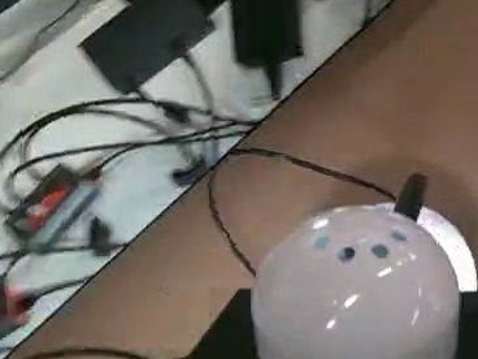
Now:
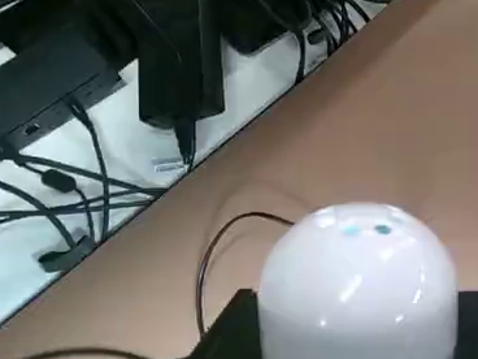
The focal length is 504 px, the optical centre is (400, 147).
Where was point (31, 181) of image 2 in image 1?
[155, 114]
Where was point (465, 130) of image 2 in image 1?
out of view
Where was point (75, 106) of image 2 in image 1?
[178, 49]
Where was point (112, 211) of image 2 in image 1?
[221, 140]
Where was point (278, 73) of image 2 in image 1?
[347, 17]
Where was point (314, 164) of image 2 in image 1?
[381, 102]
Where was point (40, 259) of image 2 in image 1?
[173, 175]
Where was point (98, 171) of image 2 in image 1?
[203, 107]
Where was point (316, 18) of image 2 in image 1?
out of view
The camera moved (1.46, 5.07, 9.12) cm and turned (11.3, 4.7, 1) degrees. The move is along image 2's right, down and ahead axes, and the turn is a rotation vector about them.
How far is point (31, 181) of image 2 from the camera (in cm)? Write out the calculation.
In image 1: (155, 114)
Lens distortion: small
Corrected for the turn = (155, 114) rotated by (-11.3, -4.7, -1) degrees = (100, 220)
Parallax in x = 100 - 31 = 69 px
Pixels from centre = 100 - 400 = -300 px
Depth = (focal length × move right - pixels from centre × move ahead) / parallax = (504 × 1.46 - (-300) × 9.12) / 69 = (735.84 - (-2736)) / 69 = 3471.84 / 69 = 50.3 cm
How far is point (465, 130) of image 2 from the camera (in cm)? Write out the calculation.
In image 1: out of view, so can't triangulate
Estimated depth ≈ 56.5 cm
